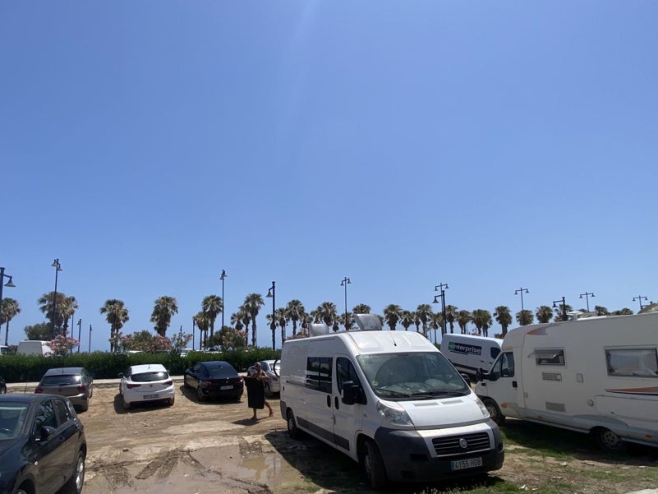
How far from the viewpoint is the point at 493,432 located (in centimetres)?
663

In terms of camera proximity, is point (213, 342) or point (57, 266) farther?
point (213, 342)

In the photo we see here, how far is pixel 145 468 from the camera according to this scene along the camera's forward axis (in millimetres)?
8244

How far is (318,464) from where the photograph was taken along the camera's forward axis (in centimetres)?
823

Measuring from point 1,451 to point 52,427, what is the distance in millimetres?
1489

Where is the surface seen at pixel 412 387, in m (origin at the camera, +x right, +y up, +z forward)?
(1.25, -2.17, 7.12)

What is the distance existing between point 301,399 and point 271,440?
1.59m

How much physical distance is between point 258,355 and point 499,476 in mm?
25069

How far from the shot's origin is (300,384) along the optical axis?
32.9 ft

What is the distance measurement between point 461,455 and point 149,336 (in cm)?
5545

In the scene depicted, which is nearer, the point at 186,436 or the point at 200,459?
the point at 200,459

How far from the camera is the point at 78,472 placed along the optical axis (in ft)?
21.8

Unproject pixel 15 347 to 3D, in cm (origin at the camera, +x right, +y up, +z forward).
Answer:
(-3073, -997, 4397)

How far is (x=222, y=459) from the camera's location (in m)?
8.78

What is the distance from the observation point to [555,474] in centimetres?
706

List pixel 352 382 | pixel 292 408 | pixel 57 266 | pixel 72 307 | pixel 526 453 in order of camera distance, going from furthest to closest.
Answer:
pixel 72 307, pixel 57 266, pixel 292 408, pixel 526 453, pixel 352 382

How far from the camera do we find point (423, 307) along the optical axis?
7138 centimetres

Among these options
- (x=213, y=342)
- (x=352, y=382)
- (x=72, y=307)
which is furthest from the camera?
(x=72, y=307)

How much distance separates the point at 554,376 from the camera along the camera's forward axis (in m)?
9.95

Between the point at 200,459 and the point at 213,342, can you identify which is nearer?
the point at 200,459

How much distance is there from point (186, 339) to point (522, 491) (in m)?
44.7

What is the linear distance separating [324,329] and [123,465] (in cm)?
484

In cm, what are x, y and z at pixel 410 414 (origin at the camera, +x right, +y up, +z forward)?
(111, -236, 647)
